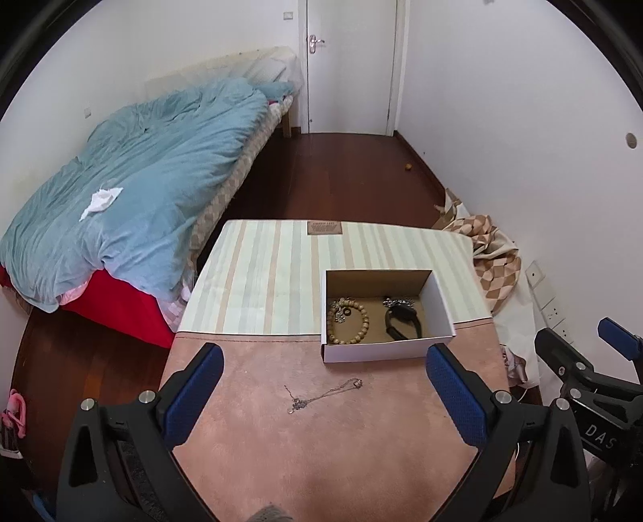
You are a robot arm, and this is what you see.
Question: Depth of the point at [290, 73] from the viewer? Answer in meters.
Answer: 1.590

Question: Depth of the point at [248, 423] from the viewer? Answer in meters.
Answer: 0.283

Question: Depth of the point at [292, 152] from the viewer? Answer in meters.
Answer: 1.872

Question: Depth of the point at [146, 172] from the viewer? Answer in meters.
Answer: 0.439

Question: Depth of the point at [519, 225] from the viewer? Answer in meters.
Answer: 0.756

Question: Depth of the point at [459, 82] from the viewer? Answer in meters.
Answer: 0.932

